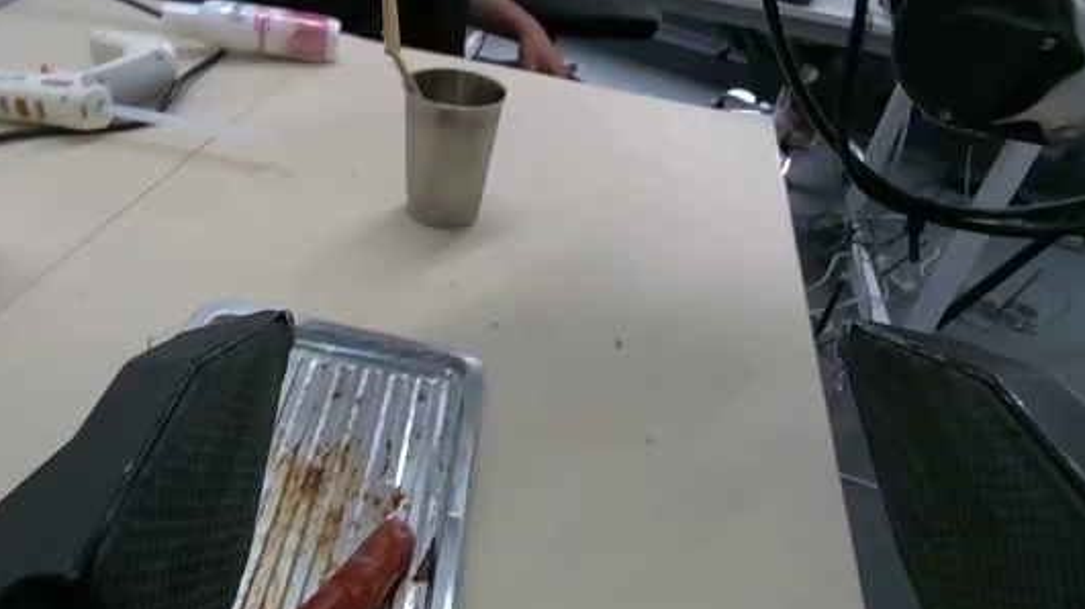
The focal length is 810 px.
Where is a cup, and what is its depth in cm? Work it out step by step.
Position in the image: (454, 113)
Edges: (407, 139), (489, 158)
Size in pixels = √((489 − 407)² + (158 − 139)²) = 84 px
True size ≈ 4.9 cm
Distance = focal length × true size / size in pixels = 810 × 4.9 / 84 = 47.3 cm
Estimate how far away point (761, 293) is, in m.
0.470
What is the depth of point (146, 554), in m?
0.063
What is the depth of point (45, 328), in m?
0.372
